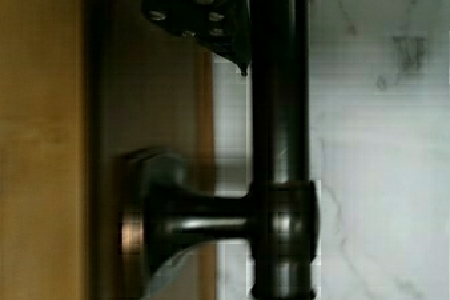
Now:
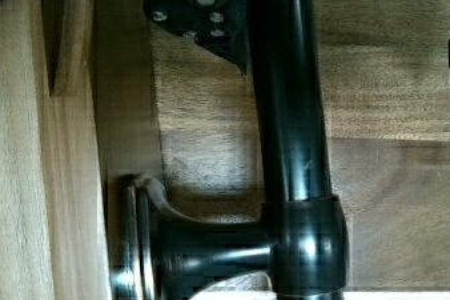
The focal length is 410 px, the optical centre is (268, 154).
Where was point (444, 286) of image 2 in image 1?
out of view
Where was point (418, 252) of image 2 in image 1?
out of view
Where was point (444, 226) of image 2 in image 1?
out of view
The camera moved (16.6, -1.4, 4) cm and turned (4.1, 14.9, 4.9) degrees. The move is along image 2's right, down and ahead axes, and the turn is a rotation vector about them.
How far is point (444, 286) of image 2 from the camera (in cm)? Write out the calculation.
Same point in image 1: out of view, so can't triangulate
Depth by eye ~ 19.9 cm
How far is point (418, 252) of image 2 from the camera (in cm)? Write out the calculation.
Same point in image 1: out of view, so can't triangulate
Depth by eye ~ 19.8 cm
